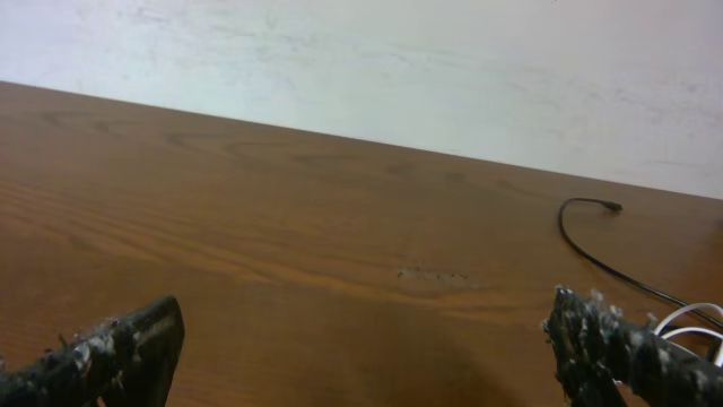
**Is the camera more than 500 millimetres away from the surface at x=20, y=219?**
no

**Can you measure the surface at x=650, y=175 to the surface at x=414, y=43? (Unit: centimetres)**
43.6 centimetres

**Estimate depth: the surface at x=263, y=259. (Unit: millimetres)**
350 millimetres

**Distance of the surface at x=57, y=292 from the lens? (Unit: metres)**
0.289 metres

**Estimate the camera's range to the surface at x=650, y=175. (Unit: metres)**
0.585 metres

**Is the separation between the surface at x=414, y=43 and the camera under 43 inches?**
yes

